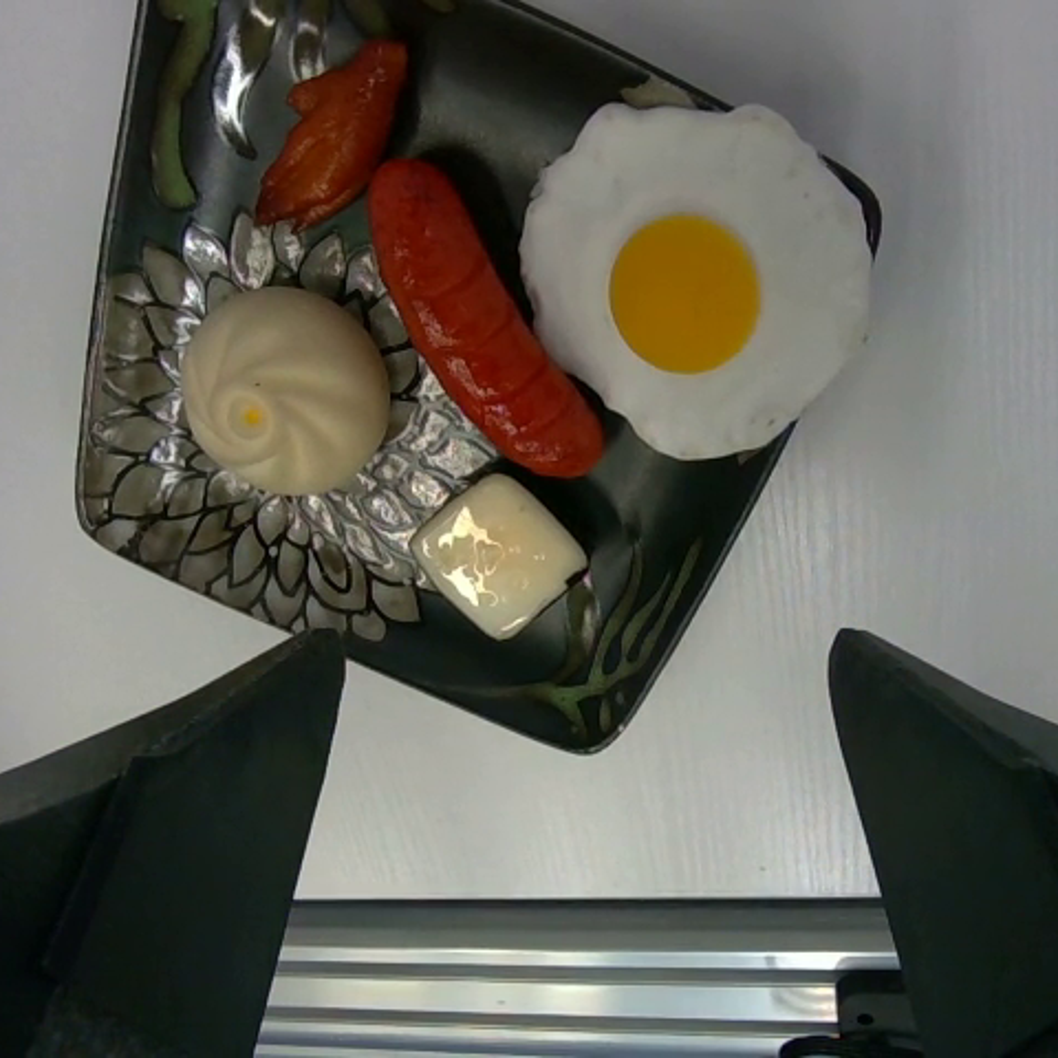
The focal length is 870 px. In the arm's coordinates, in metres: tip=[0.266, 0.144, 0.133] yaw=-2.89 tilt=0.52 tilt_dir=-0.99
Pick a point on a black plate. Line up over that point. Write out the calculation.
Black plate: at (508, 82)
Where the gripper would land: (655, 470)
Error right in the picture ≈ -0.037 m
Error up in the picture ≈ 0.099 m
Picture right, in the arm's axes = (cos(yaw), sin(yaw)) = (cos(-2.89), sin(-2.89)) = (-0.969, -0.249)
Picture up, in the arm's axes = (-sin(yaw), cos(yaw)) = (0.249, -0.969)
Move = error right × picture right + error up × picture up = -0.037 × (-0.969, -0.249) + 0.099 × (0.249, -0.969) = (0.061, -0.087) m
Goal = tip + move = (0.266, 0.144) + (0.061, -0.087) = (0.327, 0.057) m
Length of the move = √(0.061² + (-0.087)²) = 0.106 m
Lined up already (within 0.02 m)? 0.106 ≥ 0.02, so no
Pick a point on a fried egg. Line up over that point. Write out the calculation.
Fried egg: at (695, 247)
Where the gripper would land: (655, 470)
Error right in the picture ≈ 0.011 m
Error up in the picture ≈ 0.061 m
Picture right, in the arm's axes = (cos(yaw), sin(yaw)) = (cos(-2.89), sin(-2.89)) = (-0.969, -0.249)
Picture up, in the arm's axes = (-sin(yaw), cos(yaw)) = (0.249, -0.969)
Move = error right × picture right + error up × picture up = 0.011 × (-0.969, -0.249) + 0.061 × (0.249, -0.969) = (0.005, -0.062) m
Goal = tip + move = (0.266, 0.144) + (0.005, -0.062) = (0.271, 0.082) m
Length of the move = √(0.005² + (-0.062)²) = 0.062 m
Lined up already (within 0.02 m)? 0.062 ≥ 0.02, so no
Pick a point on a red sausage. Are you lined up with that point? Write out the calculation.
Red sausage: at (468, 331)
Where the gripper would land: (655, 470)
Error right in the picture ≈ -0.046 m
Error up in the picture ≈ 0.041 m
Picture right, in the arm's axes = (cos(yaw), sin(yaw)) = (cos(-2.89), sin(-2.89)) = (-0.969, -0.249)
Picture up, in the arm's axes = (-sin(yaw), cos(yaw)) = (0.249, -0.969)
Move = error right × picture right + error up × picture up = -0.046 × (-0.969, -0.249) + 0.041 × (0.249, -0.969) = (0.055, -0.028) m
Goal = tip + move = (0.266, 0.144) + (0.055, -0.028) = (0.321, 0.116) m
Length of the move = √(0.055² + (-0.028)²) = 0.062 m
Lined up (within 0.02 m)? 0.062 ≥ 0.02, so no
